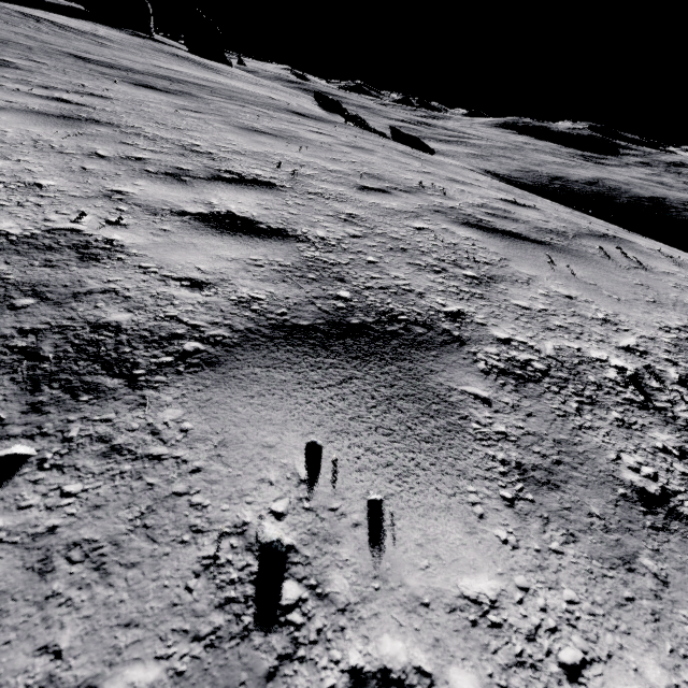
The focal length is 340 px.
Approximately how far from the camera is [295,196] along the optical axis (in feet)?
9.00

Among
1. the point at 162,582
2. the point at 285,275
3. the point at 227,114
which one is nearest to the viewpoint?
the point at 162,582

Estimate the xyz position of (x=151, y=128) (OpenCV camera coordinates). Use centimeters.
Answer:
(-214, -239, 381)

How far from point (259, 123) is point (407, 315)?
6.20 metres

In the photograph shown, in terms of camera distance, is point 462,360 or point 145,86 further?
point 145,86

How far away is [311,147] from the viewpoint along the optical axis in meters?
4.98

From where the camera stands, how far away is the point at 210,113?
582 centimetres

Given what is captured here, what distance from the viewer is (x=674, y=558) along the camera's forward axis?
32.3 inches

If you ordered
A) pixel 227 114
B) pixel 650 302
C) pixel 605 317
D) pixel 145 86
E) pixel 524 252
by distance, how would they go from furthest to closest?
1. pixel 145 86
2. pixel 227 114
3. pixel 524 252
4. pixel 650 302
5. pixel 605 317

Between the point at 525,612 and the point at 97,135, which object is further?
the point at 97,135

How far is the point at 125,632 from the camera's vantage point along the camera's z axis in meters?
0.53

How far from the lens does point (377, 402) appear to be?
1044 mm

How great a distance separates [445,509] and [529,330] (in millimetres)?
1150

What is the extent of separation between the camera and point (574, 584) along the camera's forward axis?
0.72 meters

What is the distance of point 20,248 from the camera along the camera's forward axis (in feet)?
4.39

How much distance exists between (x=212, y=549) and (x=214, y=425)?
297mm

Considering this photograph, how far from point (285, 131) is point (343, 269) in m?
5.28

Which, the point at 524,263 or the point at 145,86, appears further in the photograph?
the point at 145,86

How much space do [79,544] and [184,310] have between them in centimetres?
79

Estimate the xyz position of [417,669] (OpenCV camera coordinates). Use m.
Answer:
(0.12, 0.53, 0.56)

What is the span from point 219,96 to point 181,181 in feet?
28.9

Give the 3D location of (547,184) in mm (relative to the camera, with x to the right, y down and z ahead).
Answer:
(43378, -33993, 73250)

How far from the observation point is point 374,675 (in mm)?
546
